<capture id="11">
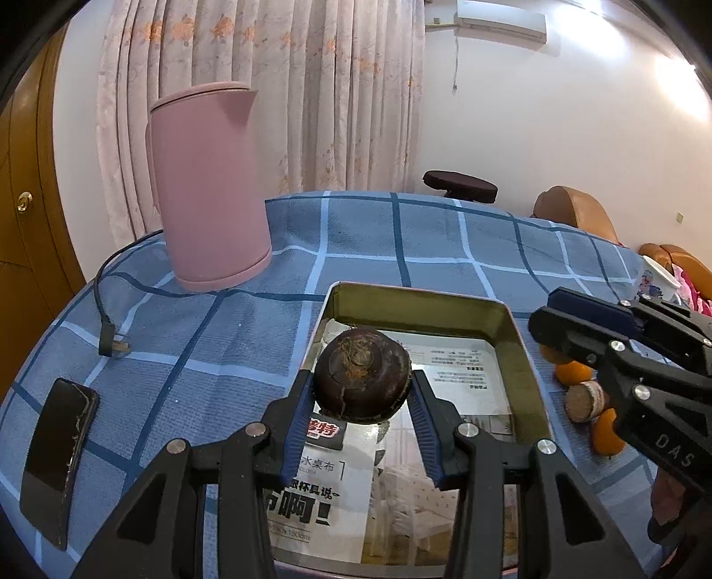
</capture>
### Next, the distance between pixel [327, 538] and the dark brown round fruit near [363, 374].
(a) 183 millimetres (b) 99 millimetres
b

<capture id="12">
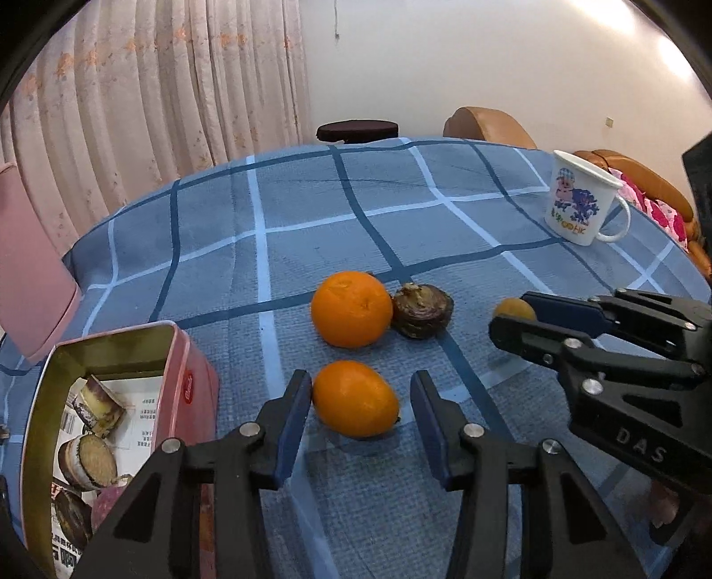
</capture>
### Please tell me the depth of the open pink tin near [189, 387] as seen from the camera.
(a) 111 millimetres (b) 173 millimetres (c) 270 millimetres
a

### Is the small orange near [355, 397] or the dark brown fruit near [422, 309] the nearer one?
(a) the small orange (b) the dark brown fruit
a

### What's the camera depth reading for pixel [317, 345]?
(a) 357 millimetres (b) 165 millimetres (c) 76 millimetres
b

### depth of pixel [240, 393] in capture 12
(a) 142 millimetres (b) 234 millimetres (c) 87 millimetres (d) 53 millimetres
a

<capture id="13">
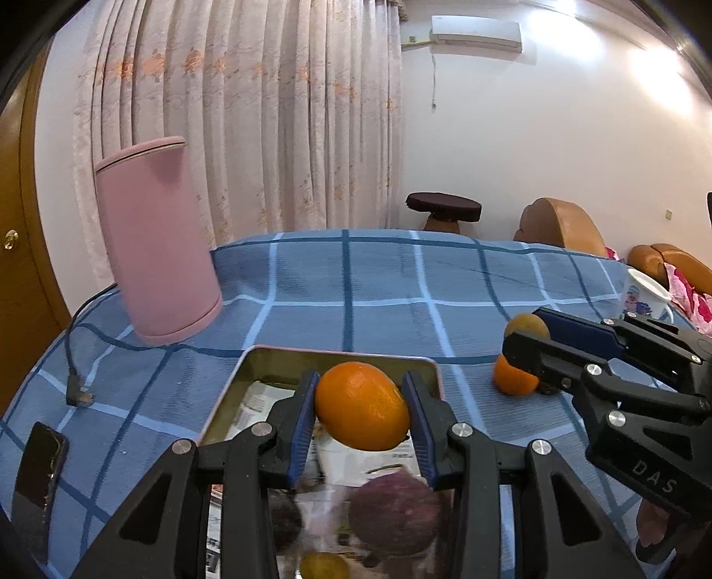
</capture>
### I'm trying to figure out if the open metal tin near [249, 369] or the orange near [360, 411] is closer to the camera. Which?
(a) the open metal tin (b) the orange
b

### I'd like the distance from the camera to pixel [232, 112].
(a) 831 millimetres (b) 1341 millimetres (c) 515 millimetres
a

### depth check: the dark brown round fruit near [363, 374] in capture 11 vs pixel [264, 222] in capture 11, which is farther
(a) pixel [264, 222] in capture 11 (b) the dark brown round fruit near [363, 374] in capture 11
a

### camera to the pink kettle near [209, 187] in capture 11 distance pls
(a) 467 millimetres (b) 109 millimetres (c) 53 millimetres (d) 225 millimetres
d

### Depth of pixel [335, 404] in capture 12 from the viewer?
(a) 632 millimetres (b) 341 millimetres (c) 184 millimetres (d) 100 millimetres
d

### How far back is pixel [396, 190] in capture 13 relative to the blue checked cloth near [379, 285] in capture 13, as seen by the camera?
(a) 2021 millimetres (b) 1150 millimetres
a

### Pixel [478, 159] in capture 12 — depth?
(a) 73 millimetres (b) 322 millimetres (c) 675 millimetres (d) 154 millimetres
b

